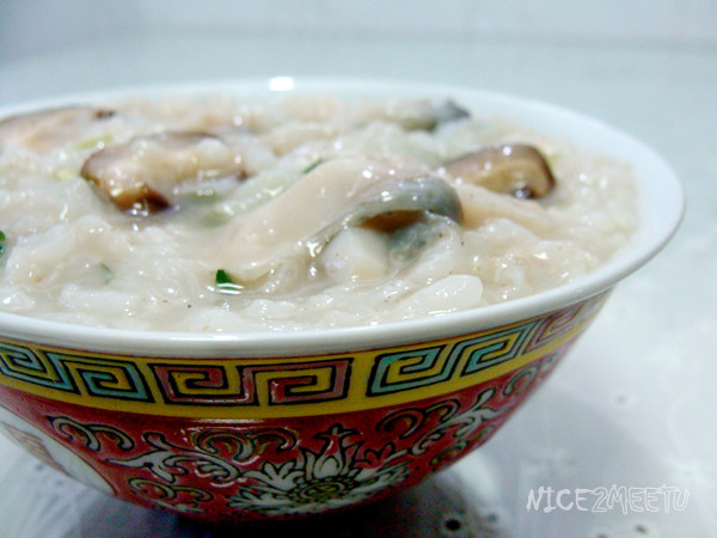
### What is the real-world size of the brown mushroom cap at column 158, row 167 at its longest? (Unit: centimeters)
2.9cm

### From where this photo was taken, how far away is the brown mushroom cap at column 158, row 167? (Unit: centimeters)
22.8cm

